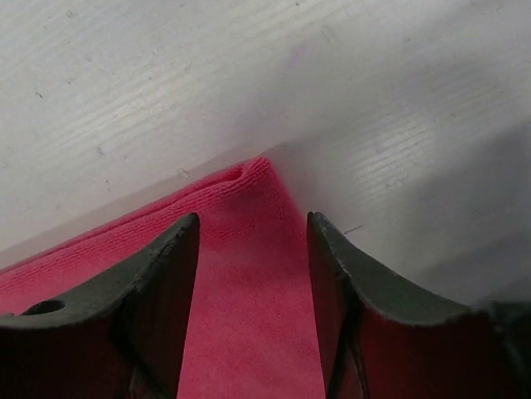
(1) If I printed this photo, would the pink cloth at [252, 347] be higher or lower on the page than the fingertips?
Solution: lower
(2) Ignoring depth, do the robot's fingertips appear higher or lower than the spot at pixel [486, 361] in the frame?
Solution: higher
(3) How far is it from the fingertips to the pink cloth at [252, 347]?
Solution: 8.3 cm
